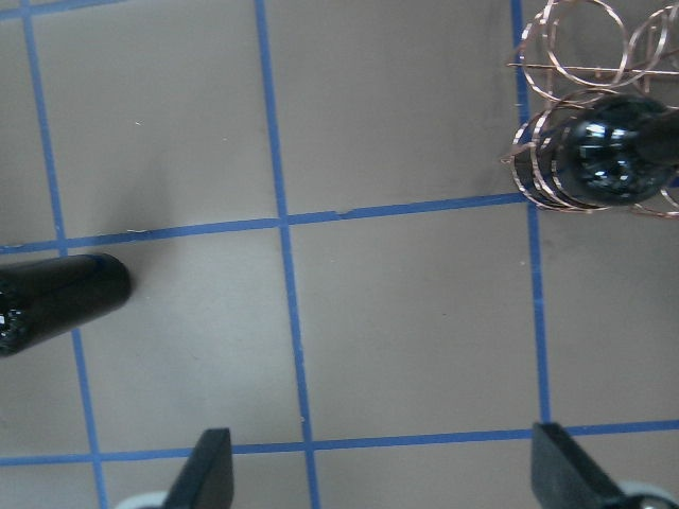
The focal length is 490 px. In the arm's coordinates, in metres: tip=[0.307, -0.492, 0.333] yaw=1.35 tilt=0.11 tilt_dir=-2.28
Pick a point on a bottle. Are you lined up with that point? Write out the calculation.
Bottle: at (53, 296)
Where the gripper would land: (388, 298)
Gap right in the picture ≈ -0.272 m
Gap up in the picture ≈ 0.018 m
Picture right, in the arm's axes = (cos(yaw), sin(yaw)) = (cos(1.35), sin(1.35)) = (0.219, 0.976)
Picture up, in the arm's axes = (-sin(yaw), cos(yaw)) = (-0.976, 0.219)
Move = gap right * picture right + gap up * picture up = -0.272 * (0.219, 0.976) + 0.018 * (-0.976, 0.219) = (-0.077, -0.262) m
New position = tip + move = (0.307, -0.492) + (-0.077, -0.262) = (0.230, -0.754) m
Length of the move = sqrt((-0.077)^2 + (-0.262)^2) = 0.273 m
Lined up (within 0.02 m)? 0.273 >= 0.02, so no
